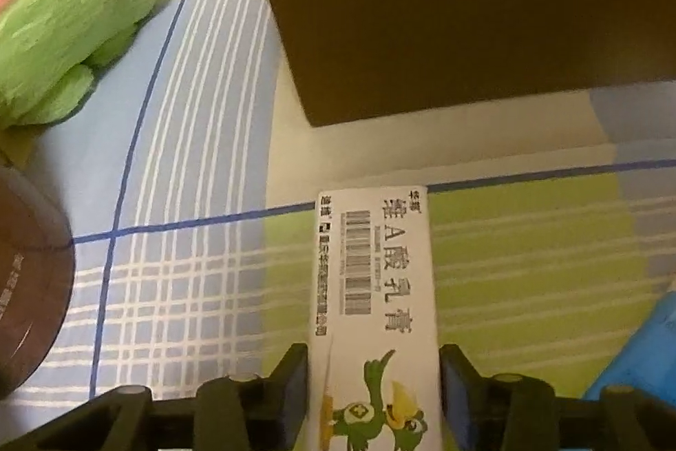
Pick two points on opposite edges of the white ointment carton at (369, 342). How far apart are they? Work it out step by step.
Real size: about 3.7 cm
Opposite edges: (308, 345), (438, 340)
Apparent size = sqrt((438 - 308)^2 + (345 - 340)^2) = 130 px
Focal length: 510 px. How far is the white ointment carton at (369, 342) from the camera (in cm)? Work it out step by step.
Distance = focal length * real size / apparent size = 510 * 3.7 / 130 = 14.5 cm
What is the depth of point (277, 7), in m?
0.160
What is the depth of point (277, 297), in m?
0.185
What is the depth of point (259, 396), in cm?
10.5
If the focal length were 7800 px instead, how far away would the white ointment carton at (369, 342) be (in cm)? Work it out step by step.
Distance = focal length * real size / apparent size = 7800 * 3.7 / 130 = 222.0 cm
